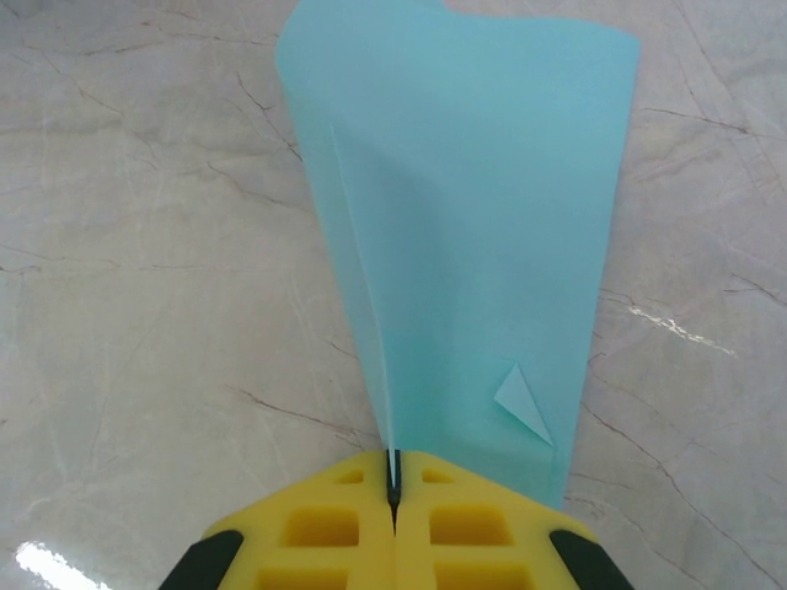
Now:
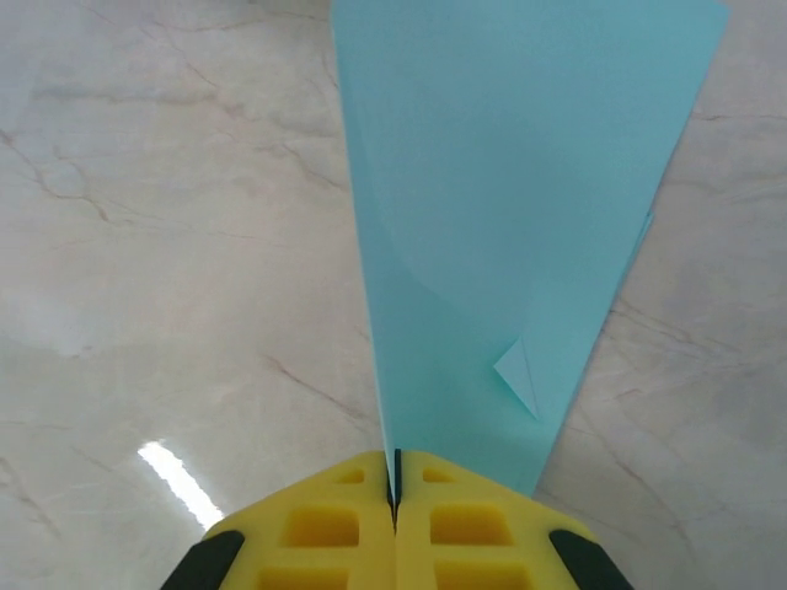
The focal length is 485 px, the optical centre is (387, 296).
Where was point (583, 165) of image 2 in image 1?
[512, 160]
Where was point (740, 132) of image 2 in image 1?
[630, 122]
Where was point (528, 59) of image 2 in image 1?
[442, 70]
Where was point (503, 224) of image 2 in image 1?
[452, 221]
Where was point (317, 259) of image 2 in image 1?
[272, 279]
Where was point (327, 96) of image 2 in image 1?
[250, 114]
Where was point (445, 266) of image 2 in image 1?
[406, 267]
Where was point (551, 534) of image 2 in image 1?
on the gripper
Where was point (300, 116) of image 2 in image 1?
[224, 136]
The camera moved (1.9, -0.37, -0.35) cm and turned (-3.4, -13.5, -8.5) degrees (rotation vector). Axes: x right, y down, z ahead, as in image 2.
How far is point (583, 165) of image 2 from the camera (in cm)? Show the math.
Same point in image 1: (512, 160)
Lens distortion: small
Without the rotation = (512, 160) rotated by (3.4, 13.5, 8.5) degrees = (672, 144)
Shift in x = 672 - 583 = 89 px
Pixels from centre = 672 - 387 = 285 px
Depth = (focal length * move right - pixels from centre * move ahead) / shift = (485 * 1.9 - 285 * (-0.35)) / 89 = (921.5 - (-99.75)) / 89 = 1021.25 / 89 = 11.5 cm
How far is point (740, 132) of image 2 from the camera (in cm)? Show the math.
Same point in image 1: (630, 122)
Lens distortion: small
Without the rotation = (630, 122) rotated by (3.4, 13.5, 8.5) degrees = (837, 110)
Shift in x = 837 - 740 = 97 px
Pixels from centre = 837 - 387 = 450 px
Depth = (focal length * move right - pixels from centre * move ahead) / shift = (485 * 1.9 - 450 * (-0.35)) / 97 = (921.5 - (-157.5)) / 97 = 1079 / 97 = 11.1 cm
